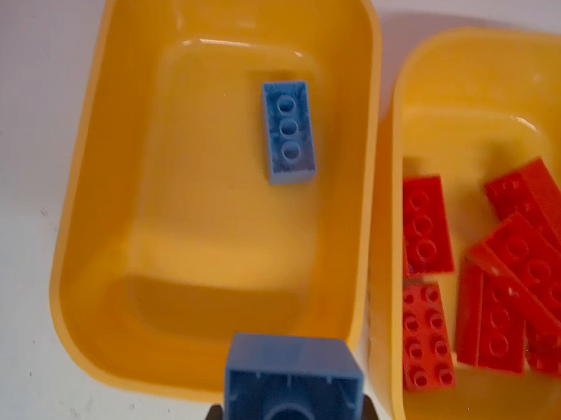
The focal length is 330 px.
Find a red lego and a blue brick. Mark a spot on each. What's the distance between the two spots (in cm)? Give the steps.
Red lego: at (429, 256), depth ≈ 21.8 cm
Blue brick: at (286, 105), depth ≈ 23.2 cm
Gap across the image ≈ 13.7 cm
Depth gap = 23.2 - 21.8 = 1.4 cm
Total distance = sqrt(gap across the image^2 + depth gap^2) = sqrt(13.7^2 + 1.4^2) = 13.8 cm
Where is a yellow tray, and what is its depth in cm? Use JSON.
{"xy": [503, 98], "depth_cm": 24.0}
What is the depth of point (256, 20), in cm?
23.6
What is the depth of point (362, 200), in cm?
17.8
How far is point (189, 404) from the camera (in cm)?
22.4
